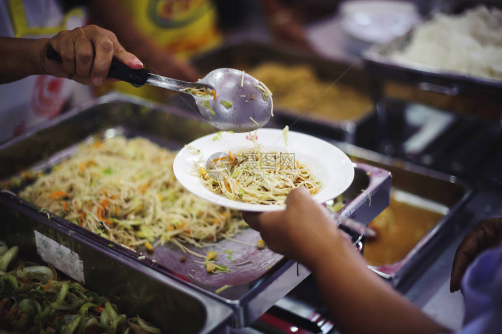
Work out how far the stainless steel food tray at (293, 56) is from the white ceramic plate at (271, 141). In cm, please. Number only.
77.9

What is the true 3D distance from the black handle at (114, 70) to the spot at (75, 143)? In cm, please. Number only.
34.1

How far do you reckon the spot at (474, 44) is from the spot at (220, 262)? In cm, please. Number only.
69.4

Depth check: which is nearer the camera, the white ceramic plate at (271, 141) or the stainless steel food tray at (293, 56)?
white ceramic plate

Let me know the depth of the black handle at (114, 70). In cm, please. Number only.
83.1

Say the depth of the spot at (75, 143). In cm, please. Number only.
113.6

